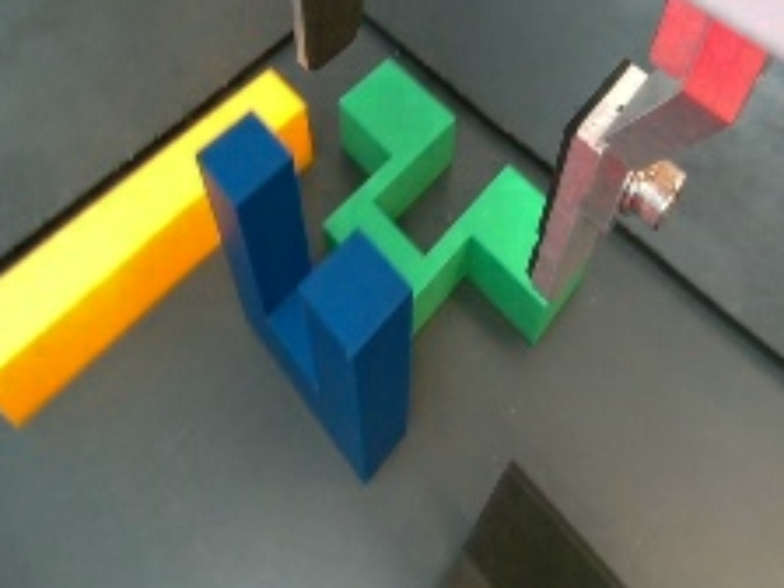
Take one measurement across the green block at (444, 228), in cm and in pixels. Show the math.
Physical size ≈ 16.0 cm
Endpoints: (339, 124), (545, 329)
Size in the image = √((545 − 339)² + (329 − 124)²) = 291 px
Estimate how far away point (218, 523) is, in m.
0.258
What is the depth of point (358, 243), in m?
0.208
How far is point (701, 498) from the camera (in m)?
0.264
